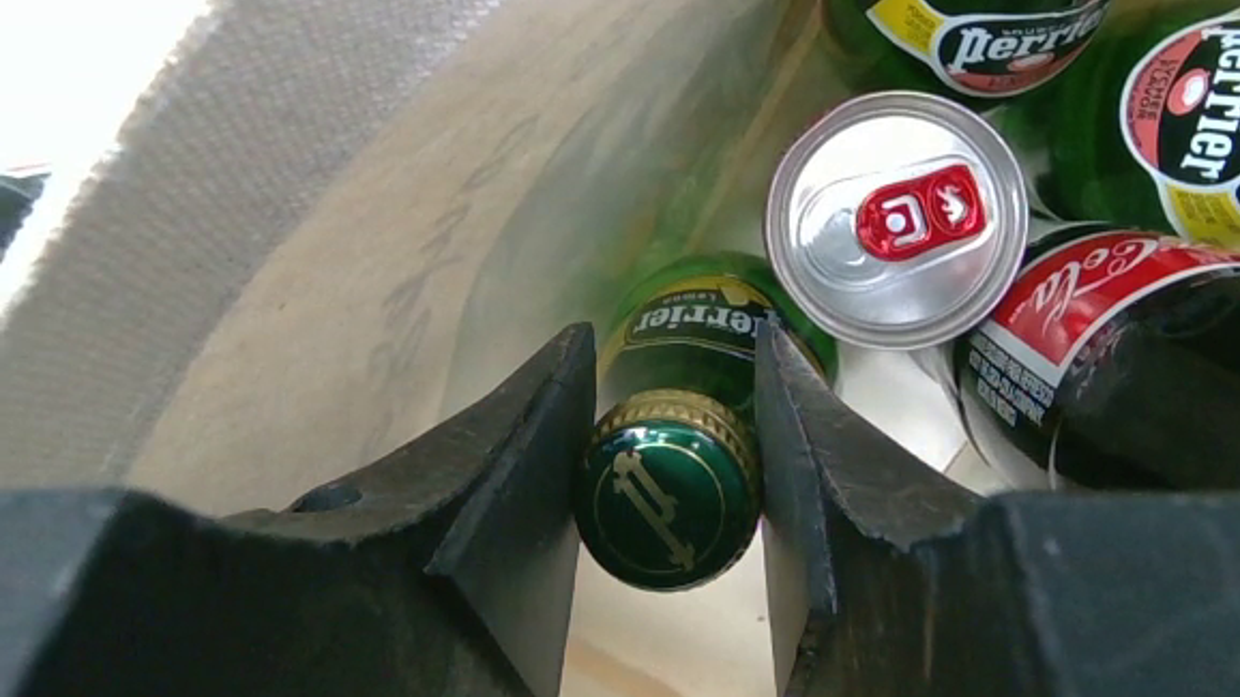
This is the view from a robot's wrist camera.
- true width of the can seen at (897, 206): 5.1 centimetres
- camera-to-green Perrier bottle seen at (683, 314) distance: 17.8 centimetres
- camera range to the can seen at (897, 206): 16.6 centimetres
